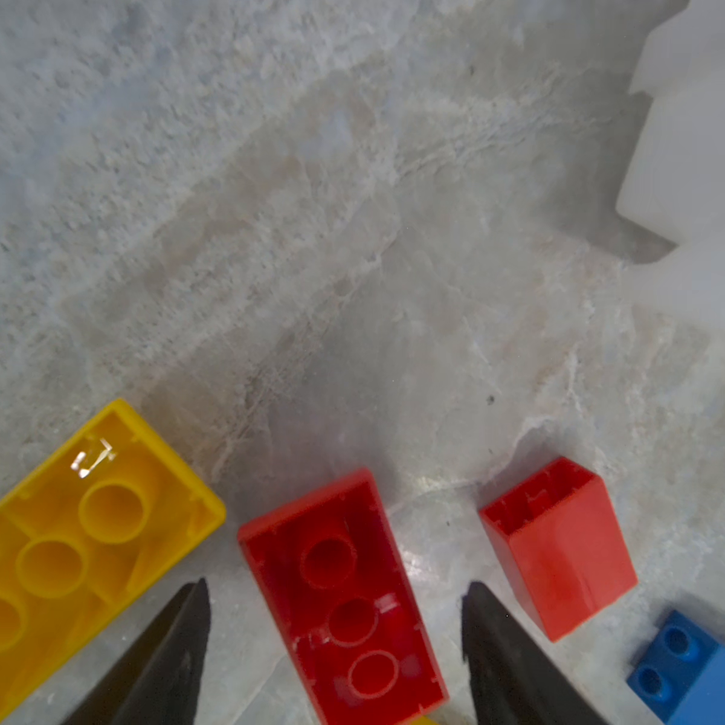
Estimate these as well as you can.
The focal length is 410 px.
Input: Which one, the red lego at pixel (321, 554) or the blue lego at pixel (700, 686), is not the leftmost of the two?
Output: the blue lego
Input: Reading the photo row by row from the top, which of the red lego at pixel (321, 554) or the blue lego at pixel (700, 686) would you reach first?
Output: the red lego
Input: If you swept your gaze across the photo from one side edge to the other, which edge, left or right, should you start from to reach the blue lego at pixel (700, 686) as early as possible?
Output: right
